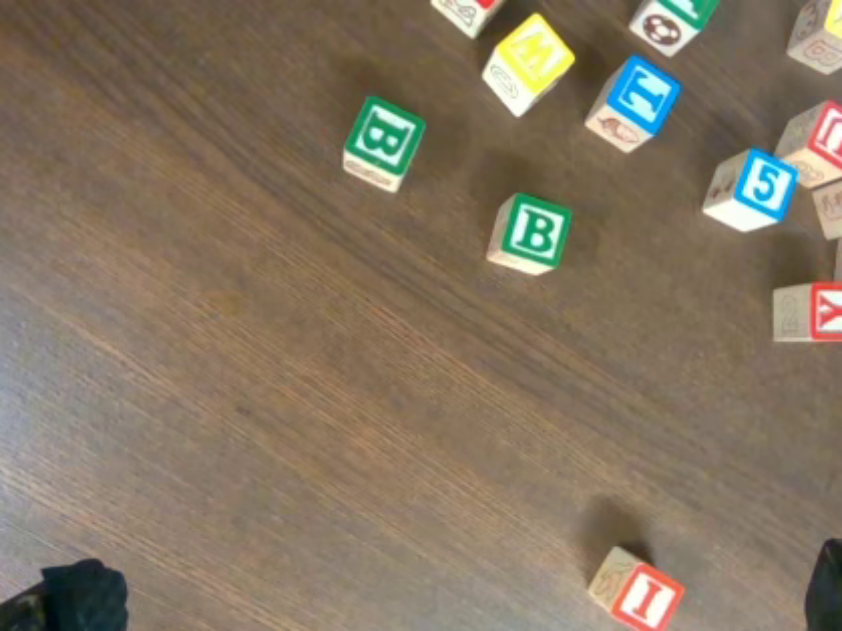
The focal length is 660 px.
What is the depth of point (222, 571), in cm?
32.5
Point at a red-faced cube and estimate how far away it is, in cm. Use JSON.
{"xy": [636, 591], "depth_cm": 32.7}
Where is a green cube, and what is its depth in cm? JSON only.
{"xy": [386, 137], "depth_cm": 30.7}
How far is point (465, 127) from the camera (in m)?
0.343
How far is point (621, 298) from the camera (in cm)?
35.7
